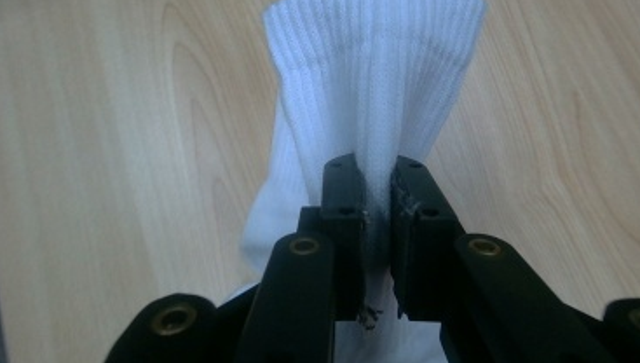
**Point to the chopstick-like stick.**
chopstick-like stick not found

